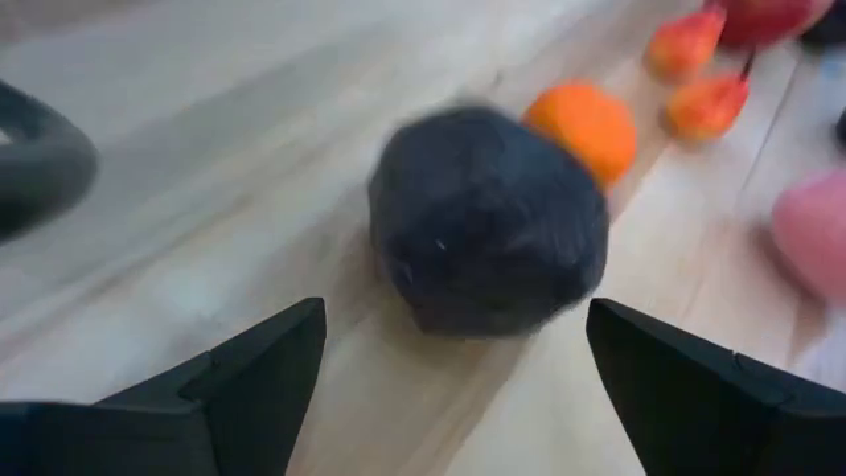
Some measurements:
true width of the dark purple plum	52 mm
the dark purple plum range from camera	90 mm
